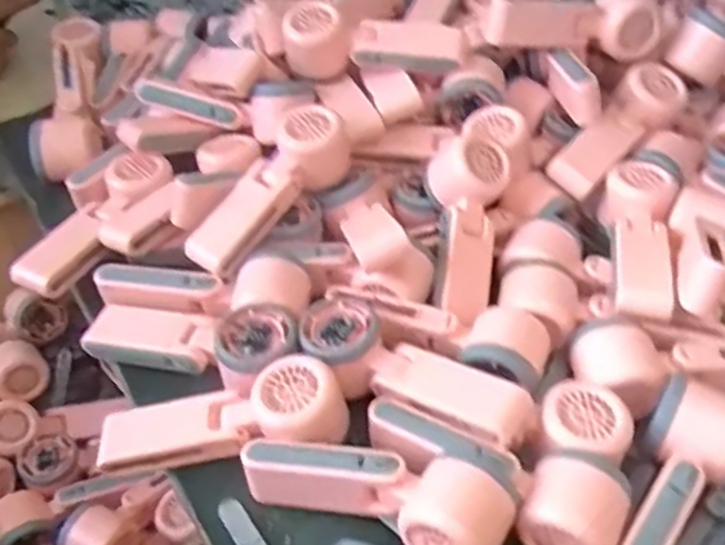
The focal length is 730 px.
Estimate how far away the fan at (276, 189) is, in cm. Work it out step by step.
Edge pixels: (336, 113), (212, 274)
Actual size ≈ 16.8 cm
Size in pixels = √((336 − 212)² + (274 − 113)²) = 203 px
Depth = focal length × actual size / size in pixels = 730 × 16.8 / 203 = 60.4 cm
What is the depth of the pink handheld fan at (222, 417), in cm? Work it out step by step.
Edge pixels: (101, 431), (343, 396)
Actual size ≈ 16.8 cm
Size in pixels = √((343 − 101)² + (431 − 396)²) = 245 px
Depth = focal length × actual size / size in pixels = 730 × 16.8 / 245 = 50.1 cm
